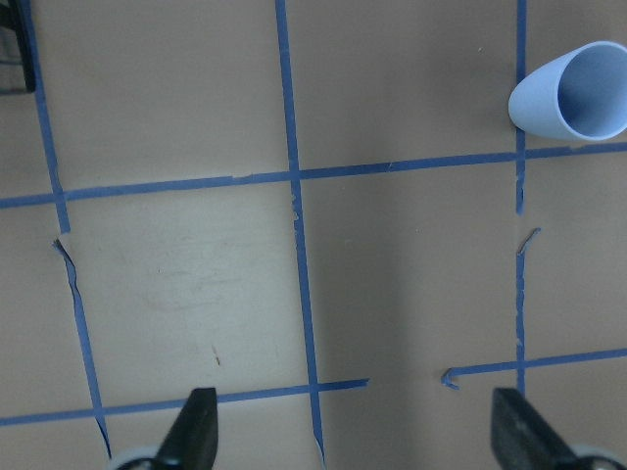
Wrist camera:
what's the real distance pixel (152, 254) to pixel (475, 39) Answer: 40.0 cm.
How far back from the lens is pixel (152, 254)? Answer: 47.9 cm.
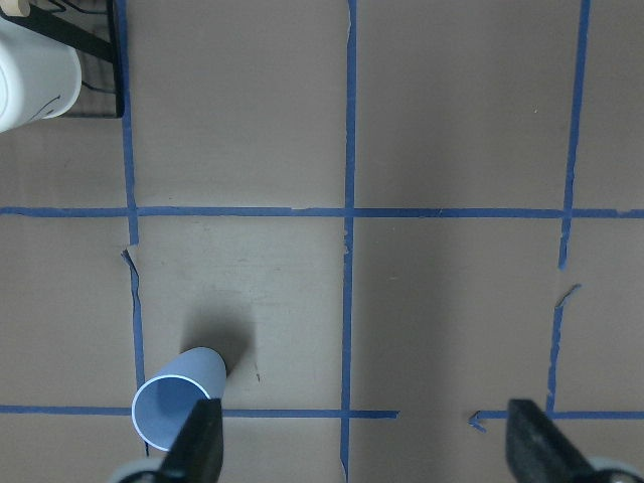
what's the real distance pixel (593, 448) to pixel (34, 415) Answer: 67.1 cm.
How far back from the lens is pixel (593, 448)? Answer: 55.7 cm.
